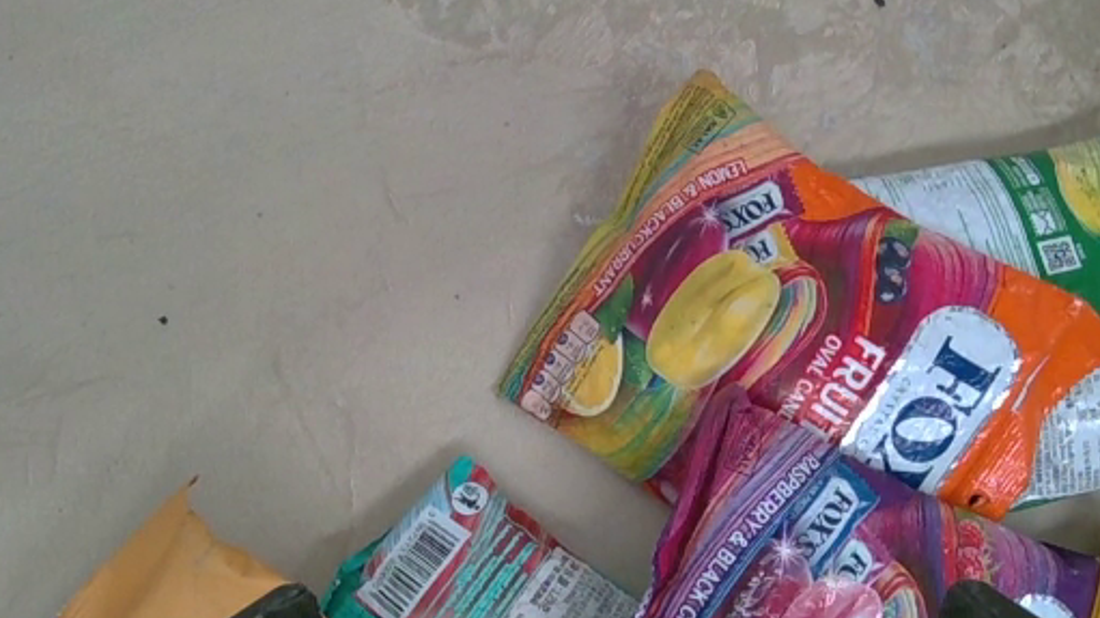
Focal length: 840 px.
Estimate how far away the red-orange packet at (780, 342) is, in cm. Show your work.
Physical size ≈ 16.5 cm
Edge pixels: (597, 231), (1021, 490)
Size in pixels = √((1021 − 597)² + (490 − 231)²) = 497 px
Depth = focal length × physical size ÷ size in pixels = 840 × 16.5 ÷ 497 = 27.9 cm
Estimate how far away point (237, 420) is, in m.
0.301
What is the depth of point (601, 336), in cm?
28.1
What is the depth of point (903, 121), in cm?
33.8
